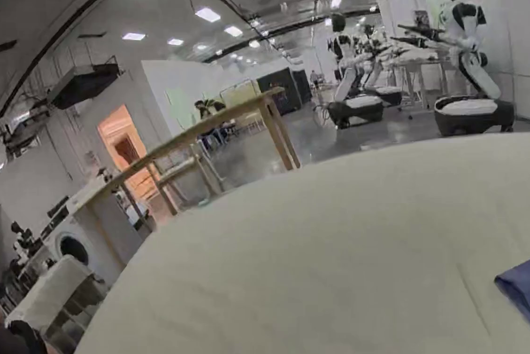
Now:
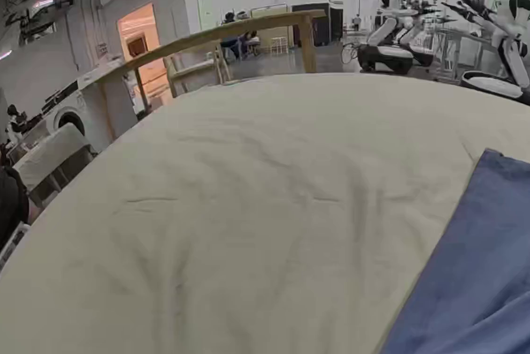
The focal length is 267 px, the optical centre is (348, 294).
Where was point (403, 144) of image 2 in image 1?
[381, 303]
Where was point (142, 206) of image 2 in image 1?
out of view
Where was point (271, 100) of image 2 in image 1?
[240, 238]
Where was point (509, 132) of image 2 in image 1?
[500, 205]
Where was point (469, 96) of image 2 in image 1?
[446, 156]
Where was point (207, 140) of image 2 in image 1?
[185, 321]
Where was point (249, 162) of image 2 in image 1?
out of view
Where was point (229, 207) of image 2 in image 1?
out of view
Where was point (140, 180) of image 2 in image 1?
out of view
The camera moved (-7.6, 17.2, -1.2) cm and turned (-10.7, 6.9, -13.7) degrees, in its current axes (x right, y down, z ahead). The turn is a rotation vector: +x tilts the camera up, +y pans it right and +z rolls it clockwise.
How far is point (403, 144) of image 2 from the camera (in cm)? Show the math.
Same point in image 1: (381, 303)
Lens distortion: too large to triangulate
Depth by eye ≈ 34.3 cm
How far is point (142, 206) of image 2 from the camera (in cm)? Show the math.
Same point in image 1: out of view, so can't triangulate
Depth by eye ≈ 27.0 cm
